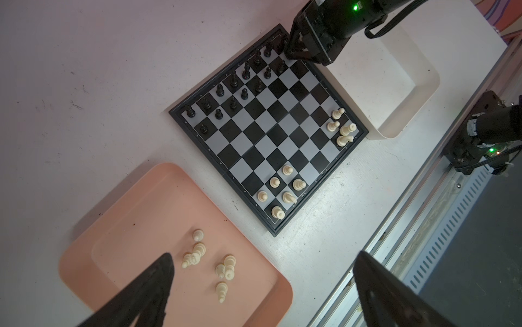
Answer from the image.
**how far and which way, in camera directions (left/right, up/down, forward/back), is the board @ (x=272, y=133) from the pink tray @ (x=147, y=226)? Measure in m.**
0.19m to the right, then 0.14m up, then 0.03m forward.

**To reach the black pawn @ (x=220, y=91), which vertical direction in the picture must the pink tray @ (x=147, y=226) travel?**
Up.

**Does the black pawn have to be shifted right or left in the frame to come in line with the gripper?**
Right.

